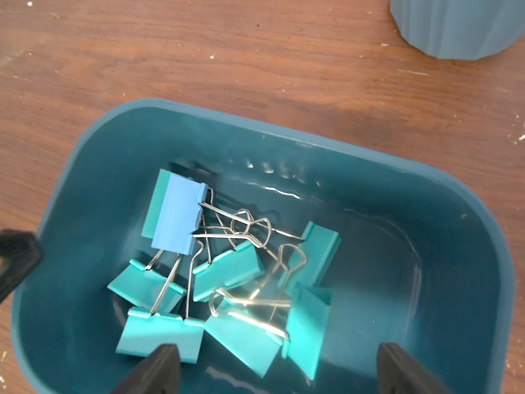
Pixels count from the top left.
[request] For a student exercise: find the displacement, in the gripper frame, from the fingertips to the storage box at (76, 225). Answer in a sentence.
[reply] That's 0.133 meters left, 0.008 meters up and 0.086 meters forward.
